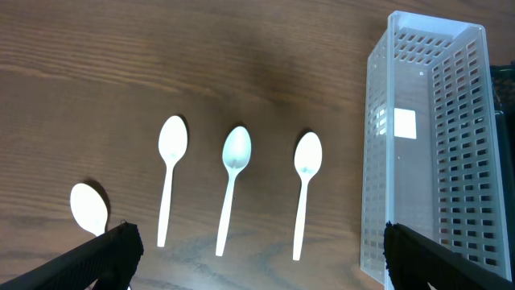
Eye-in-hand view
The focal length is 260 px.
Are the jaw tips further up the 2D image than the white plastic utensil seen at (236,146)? No
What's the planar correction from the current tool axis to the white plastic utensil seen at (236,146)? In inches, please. Left: 1.2 in, down: 3.3 in
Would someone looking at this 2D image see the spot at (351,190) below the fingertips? No
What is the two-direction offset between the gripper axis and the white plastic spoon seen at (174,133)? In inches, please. Left: 4.5 in, down: 2.6 in
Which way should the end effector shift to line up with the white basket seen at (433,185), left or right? Right
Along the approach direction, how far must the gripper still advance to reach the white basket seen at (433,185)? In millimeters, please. 236 mm
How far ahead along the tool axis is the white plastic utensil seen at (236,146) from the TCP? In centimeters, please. 24.3 cm
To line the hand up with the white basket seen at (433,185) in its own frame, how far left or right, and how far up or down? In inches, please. Right: 9.7 in, down: 5.6 in
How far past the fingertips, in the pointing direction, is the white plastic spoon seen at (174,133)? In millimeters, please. 249 mm
